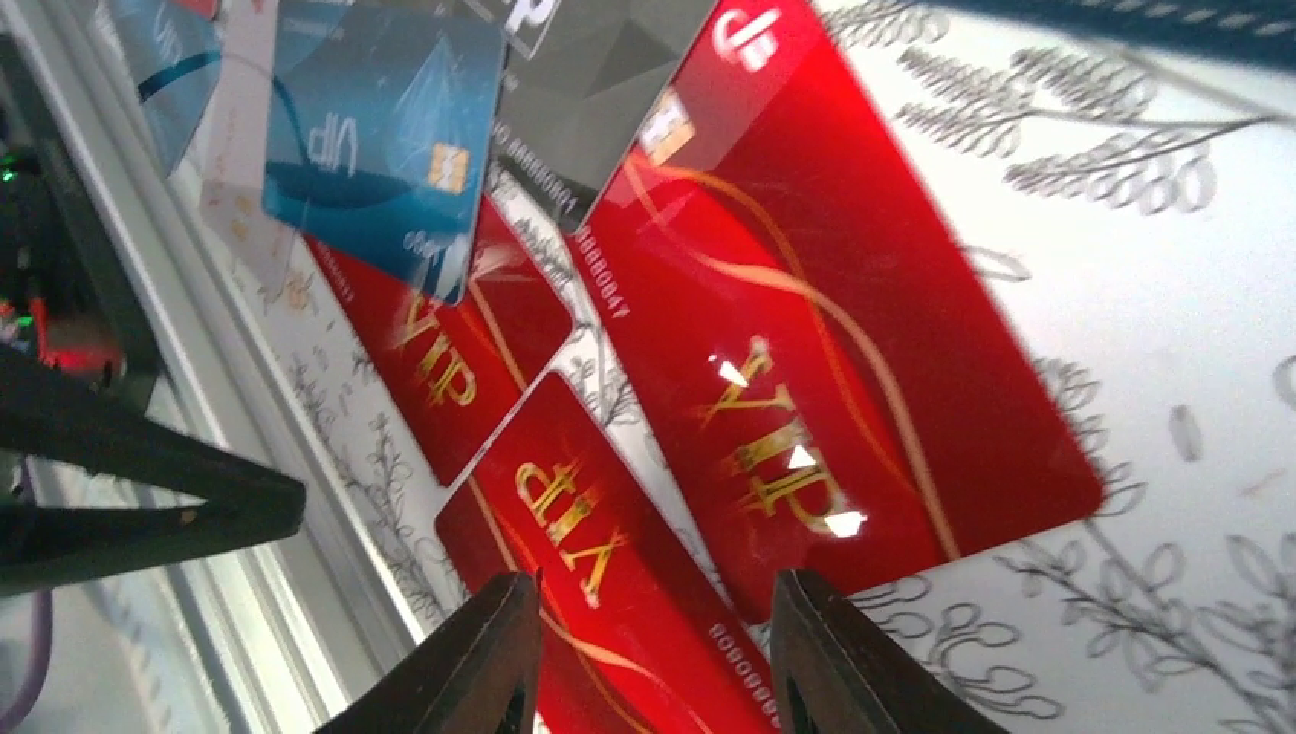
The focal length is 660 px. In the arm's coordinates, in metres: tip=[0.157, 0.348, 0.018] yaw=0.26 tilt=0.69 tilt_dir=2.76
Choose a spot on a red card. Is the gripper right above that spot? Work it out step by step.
Red card: pixel (654, 665)
Spot straight below the gripper: (705, 581)
Gap right in the image ~ -0.011 m
Gap up in the image ~ -0.017 m
Image right, in the arm's axes = (cos(yaw), sin(yaw)) = (cos(0.26), sin(0.26)) = (0.966, 0.257)
Image up, in the arm's axes = (-sin(yaw), cos(yaw)) = (-0.257, 0.966)
Move = gap right * image right + gap up * image up = -0.011 * (0.966, 0.257) + (-0.017) * (-0.257, 0.966) = (-0.006, -0.019) m
New position = tip + move = (0.157, 0.348) + (-0.006, -0.019) = (0.151, 0.329) m
Distance to move = sqrt((-0.006)**2 + (-0.019)**2) = 0.01992 m
Lined up (within 0.02 m)? 0.01992 < 0.02, so yes
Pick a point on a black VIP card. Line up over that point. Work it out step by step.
Black VIP card: pixel (596, 54)
Spot straight below the gripper: (705, 581)
Gap right in the image ~ -0.018 m
Gap up in the image ~ 0.085 m
Image right, in the arm's axes = (cos(yaw), sin(yaw)) = (cos(0.26), sin(0.26)) = (0.966, 0.257)
Image up, in the arm's axes = (-sin(yaw), cos(yaw)) = (-0.257, 0.966)
Move = gap right * image right + gap up * image up = -0.018 * (0.966, 0.257) + 0.085 * (-0.257, 0.966) = (-0.039, 0.077) m
New position = tip + move = (0.157, 0.348) + (-0.039, 0.077) = (0.118, 0.425) m
Distance to move = sqrt((-0.039)**2 + 0.077**2) = 0.086 m
Lined up to begin with (within 0.02 m)? 0.086 >= 0.02, so no
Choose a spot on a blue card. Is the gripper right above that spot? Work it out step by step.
Blue card: pixel (388, 72)
Spot straight below the gripper: (705, 581)
Gap right in the image ~ -0.075 m
Gap up in the image ~ 0.096 m
Image right, in the arm's axes = (cos(yaw), sin(yaw)) = (cos(0.26), sin(0.26)) = (0.966, 0.257)
Image up, in the arm's axes = (-sin(yaw), cos(yaw)) = (-0.257, 0.966)
Move = gap right * image right + gap up * image up = -0.075 * (0.966, 0.257) + 0.096 * (-0.257, 0.966) = (-0.097, 0.073) m
New position = tip + move = (0.157, 0.348) + (-0.097, 0.073) = (0.060, 0.421) m
Distance to move = sqrt((-0.097)**2 + 0.073**2) = 0.121 m
Lined up (within 0.02 m)? 0.121 >= 0.02, so no
